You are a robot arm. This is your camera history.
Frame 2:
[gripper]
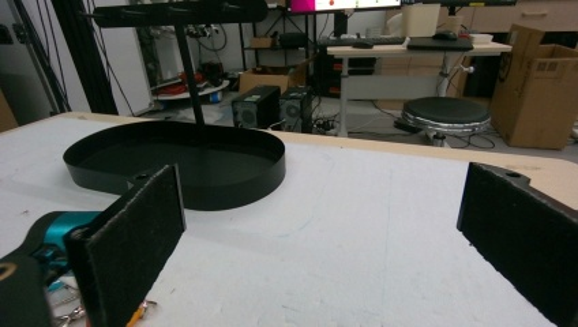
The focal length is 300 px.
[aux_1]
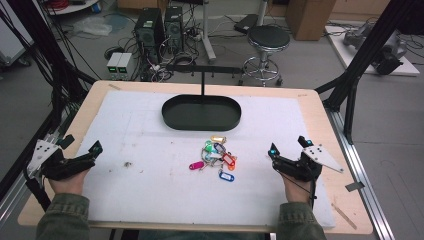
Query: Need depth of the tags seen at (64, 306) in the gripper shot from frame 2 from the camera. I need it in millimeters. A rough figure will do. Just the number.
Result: 210
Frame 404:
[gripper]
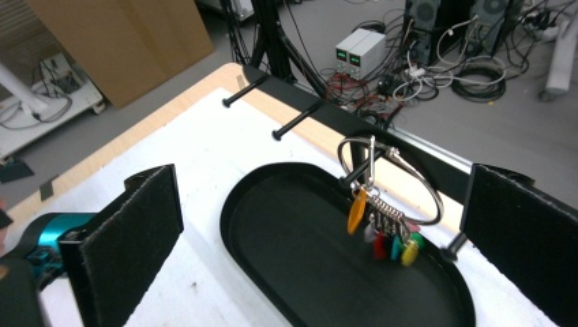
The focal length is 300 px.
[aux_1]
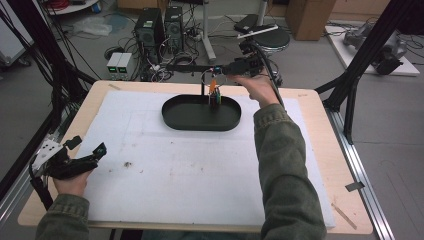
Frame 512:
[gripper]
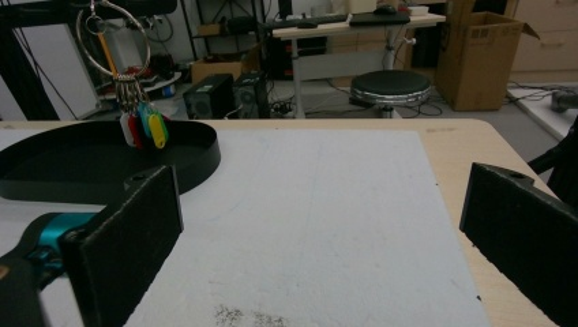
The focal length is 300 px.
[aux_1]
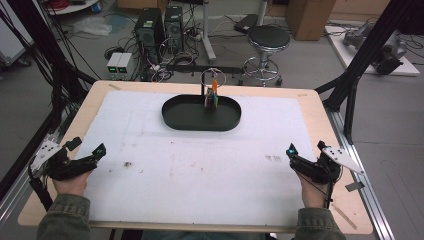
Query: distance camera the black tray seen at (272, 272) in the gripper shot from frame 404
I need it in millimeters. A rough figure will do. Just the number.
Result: 342
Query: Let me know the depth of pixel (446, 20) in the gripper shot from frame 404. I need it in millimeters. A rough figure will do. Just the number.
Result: 1361
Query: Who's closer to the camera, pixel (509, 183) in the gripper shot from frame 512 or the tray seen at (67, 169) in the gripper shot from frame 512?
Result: pixel (509, 183) in the gripper shot from frame 512
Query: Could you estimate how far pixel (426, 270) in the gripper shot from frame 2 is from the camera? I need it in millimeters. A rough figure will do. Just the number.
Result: 228
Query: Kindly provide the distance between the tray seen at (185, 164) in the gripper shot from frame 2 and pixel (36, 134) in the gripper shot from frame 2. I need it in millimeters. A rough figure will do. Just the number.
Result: 356
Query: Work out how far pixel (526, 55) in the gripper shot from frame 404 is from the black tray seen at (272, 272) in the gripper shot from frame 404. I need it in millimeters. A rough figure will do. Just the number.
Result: 1684
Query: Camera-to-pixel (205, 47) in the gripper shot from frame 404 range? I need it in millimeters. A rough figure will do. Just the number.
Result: 1991
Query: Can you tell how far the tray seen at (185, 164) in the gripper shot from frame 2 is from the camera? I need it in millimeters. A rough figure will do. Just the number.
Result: 396
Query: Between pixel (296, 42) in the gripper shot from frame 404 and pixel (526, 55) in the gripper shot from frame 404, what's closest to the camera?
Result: pixel (526, 55) in the gripper shot from frame 404
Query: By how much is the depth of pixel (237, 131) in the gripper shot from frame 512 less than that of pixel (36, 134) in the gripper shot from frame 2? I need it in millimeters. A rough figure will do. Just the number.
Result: 84
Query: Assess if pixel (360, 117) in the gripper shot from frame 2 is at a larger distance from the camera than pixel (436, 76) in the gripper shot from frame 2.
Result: yes
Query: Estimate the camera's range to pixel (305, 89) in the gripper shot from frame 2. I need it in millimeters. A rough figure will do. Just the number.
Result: 1961
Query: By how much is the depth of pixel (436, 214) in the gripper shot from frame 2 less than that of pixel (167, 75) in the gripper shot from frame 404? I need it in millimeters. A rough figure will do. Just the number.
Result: 1635
